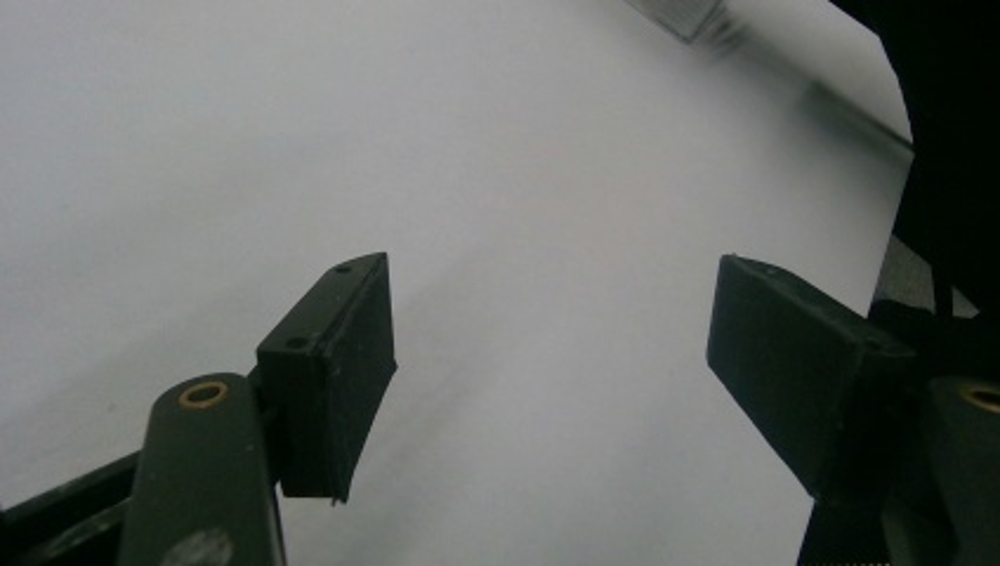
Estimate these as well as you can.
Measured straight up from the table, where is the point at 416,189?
about 0.0 cm

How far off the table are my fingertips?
about 6.8 cm

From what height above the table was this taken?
about 15.6 cm

